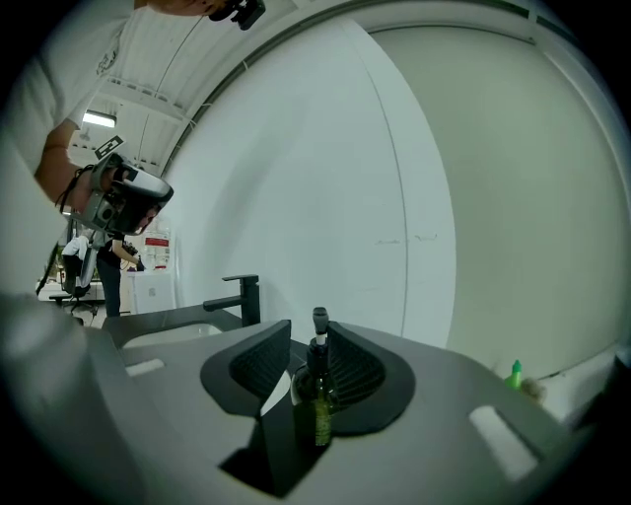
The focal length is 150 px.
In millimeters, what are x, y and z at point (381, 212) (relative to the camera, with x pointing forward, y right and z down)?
(288, 136, -77)

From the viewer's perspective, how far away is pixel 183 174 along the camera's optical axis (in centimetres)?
120.1

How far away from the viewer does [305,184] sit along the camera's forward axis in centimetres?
38.4

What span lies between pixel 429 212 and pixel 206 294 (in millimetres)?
950

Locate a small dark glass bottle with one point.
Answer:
(317, 395)

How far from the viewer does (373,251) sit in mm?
294

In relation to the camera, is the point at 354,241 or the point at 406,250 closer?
the point at 406,250

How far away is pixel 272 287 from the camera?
42.3 cm

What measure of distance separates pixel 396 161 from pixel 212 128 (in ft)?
4.837

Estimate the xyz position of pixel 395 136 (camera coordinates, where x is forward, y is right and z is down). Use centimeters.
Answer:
(26.9, 18.5, -26.0)

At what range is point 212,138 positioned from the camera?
842 mm

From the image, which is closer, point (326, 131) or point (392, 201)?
point (392, 201)

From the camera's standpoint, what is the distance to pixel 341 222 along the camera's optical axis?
33.0 cm

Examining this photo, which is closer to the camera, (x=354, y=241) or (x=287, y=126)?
(x=354, y=241)

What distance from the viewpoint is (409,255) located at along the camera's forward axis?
259 millimetres

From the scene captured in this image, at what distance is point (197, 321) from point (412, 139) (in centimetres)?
84.3

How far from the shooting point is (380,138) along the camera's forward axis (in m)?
0.288

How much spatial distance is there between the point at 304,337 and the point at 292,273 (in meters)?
0.176
